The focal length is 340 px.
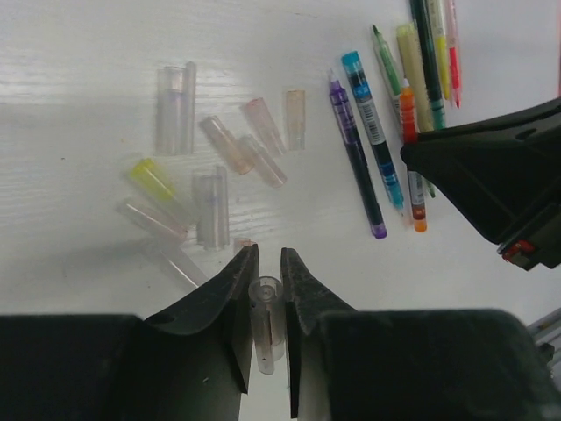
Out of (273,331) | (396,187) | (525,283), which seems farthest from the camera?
(525,283)

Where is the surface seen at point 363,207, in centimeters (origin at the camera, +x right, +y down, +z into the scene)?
(5.6, -0.6, 24.0)

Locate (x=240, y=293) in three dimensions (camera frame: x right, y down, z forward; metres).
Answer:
(-0.012, 0.022, 0.095)

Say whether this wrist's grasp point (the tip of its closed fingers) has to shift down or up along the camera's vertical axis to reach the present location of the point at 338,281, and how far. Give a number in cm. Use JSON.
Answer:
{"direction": "down", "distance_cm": 3.0}

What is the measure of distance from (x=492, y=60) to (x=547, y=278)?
12.01 inches

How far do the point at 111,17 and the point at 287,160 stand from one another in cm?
10.7

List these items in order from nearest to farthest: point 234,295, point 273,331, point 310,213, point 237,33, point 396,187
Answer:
point 234,295, point 273,331, point 237,33, point 310,213, point 396,187

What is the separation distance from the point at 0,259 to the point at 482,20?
13.25 inches

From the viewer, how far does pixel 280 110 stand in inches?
7.49

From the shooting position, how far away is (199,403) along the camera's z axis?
0.060 metres

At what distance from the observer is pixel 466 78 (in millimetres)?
263

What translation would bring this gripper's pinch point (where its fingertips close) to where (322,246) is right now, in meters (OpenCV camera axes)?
(0.032, 0.005, 0.079)

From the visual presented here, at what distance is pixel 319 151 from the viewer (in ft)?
0.689

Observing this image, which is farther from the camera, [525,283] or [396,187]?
[525,283]

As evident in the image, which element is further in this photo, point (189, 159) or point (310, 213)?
point (310, 213)

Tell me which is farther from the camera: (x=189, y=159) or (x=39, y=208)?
(x=189, y=159)

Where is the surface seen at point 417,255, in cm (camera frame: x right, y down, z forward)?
(11.1, 3.3, 28.3)

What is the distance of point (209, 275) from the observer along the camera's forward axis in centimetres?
19.2

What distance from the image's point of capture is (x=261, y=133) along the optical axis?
0.617 ft

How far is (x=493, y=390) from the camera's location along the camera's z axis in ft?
0.096

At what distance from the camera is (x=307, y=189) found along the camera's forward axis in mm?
212

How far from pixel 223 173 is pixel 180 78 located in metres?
0.050

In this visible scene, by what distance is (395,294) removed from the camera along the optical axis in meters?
0.280

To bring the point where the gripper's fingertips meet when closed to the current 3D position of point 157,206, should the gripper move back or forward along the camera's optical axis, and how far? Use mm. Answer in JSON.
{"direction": "forward", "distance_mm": 19}

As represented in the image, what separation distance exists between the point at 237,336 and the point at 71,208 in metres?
0.110

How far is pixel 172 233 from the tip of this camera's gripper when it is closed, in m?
0.058

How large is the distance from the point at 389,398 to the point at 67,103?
6.38 inches
